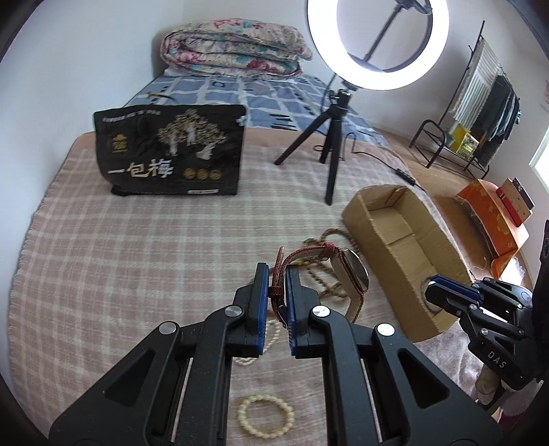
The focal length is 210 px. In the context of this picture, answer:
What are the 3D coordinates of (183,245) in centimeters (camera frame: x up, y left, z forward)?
(-4.0, 12.3, 26.5)

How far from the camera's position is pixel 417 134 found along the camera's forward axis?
5.243 feet

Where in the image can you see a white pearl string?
[247,361]

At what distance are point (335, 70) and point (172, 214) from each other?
0.317 m

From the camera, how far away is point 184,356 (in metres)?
0.061

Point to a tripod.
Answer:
(329, 137)

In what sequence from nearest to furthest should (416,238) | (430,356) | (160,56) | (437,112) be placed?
(430,356), (416,238), (160,56), (437,112)

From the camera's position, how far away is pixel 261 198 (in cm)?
35.3

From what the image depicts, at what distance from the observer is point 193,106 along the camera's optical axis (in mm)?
228

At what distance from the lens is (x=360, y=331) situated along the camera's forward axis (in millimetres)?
67

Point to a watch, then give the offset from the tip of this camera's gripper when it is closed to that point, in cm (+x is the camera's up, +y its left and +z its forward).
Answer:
[346, 274], offset (0.0, -4.2, -1.4)

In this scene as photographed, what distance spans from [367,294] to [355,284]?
0.195 metres

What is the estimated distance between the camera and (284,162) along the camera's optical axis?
1.424ft

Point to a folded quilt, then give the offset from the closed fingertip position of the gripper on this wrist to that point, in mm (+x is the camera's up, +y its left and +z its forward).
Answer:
(233, 47), offset (834, 199, 626)

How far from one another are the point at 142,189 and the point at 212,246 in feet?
0.507

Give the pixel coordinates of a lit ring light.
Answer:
(377, 45)

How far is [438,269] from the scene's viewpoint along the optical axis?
0.317 m

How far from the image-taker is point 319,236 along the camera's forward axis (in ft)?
1.065

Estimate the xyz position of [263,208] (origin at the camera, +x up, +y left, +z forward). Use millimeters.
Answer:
(13, 19, 340)

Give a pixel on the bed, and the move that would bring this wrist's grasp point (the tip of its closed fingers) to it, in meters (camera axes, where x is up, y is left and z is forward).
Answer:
[102, 240], offset (-0.001, 0.251, 0.101)

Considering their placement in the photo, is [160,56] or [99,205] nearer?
[99,205]

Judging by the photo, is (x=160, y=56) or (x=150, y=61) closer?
(x=150, y=61)

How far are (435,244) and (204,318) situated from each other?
0.417 meters
